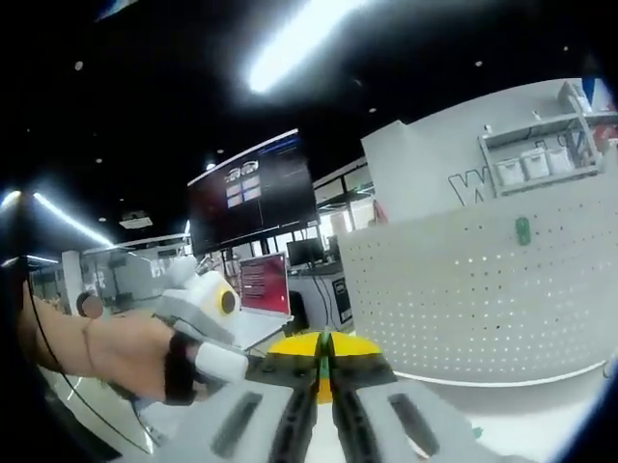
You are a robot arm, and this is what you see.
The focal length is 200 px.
[request] What distance is point x=181, y=265 from the camera at?
[reply] about 0.5 ft
[request] What distance is point x=362, y=203 from the camera at?
[reply] about 13.2 ft
[request] What distance is point x=399, y=69 from the camera at?
[reply] about 5.0 ft
